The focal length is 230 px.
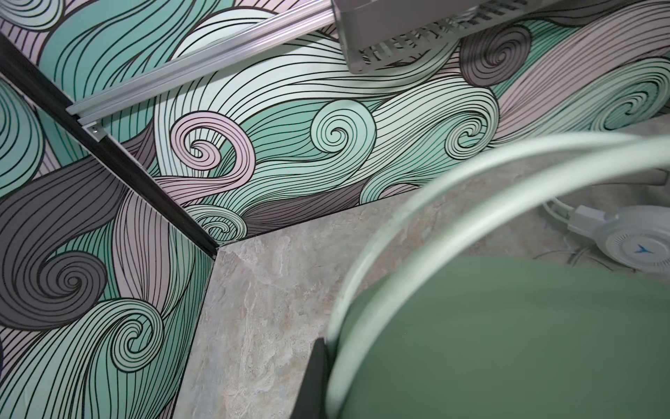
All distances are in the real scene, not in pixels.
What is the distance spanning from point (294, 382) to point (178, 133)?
19.52 inches

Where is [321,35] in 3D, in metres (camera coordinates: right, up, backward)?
(-0.014, 0.276, -0.386)

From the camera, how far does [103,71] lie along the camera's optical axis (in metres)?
0.391

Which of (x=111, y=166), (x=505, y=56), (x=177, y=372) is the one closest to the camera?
(x=505, y=56)

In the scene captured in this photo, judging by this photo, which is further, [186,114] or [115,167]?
[115,167]

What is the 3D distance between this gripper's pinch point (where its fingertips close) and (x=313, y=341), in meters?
0.381

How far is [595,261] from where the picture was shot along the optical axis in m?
0.380

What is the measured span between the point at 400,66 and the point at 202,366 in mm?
661

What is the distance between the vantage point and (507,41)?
1.367 feet

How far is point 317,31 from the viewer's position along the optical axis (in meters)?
0.383

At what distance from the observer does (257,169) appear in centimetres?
55.3

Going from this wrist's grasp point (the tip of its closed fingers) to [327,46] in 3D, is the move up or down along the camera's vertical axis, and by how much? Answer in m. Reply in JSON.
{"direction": "up", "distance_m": 0.319}

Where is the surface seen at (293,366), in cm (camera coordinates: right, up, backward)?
(-6.5, -25.2, -41.9)

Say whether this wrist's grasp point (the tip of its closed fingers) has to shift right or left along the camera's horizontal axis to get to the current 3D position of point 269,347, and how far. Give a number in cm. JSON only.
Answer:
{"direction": "left", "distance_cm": 11.6}

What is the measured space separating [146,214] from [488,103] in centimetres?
78.4

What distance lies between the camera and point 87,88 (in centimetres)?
40.7

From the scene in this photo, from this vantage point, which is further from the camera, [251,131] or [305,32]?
[251,131]

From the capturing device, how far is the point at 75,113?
406 millimetres

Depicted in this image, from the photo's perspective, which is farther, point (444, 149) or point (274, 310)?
point (444, 149)

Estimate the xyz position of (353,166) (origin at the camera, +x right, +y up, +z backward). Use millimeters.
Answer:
(56, 110, -567)

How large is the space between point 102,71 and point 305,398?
0.566 meters

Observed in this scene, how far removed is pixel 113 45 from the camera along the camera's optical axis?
1.216 ft

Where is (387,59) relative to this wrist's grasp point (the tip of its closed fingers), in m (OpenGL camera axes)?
(0.069, 0.224, -0.184)

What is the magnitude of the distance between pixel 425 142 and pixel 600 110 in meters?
0.376

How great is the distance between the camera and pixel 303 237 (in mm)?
603

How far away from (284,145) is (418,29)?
1.088ft

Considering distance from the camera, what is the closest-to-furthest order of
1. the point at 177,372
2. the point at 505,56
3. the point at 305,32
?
the point at 305,32, the point at 505,56, the point at 177,372
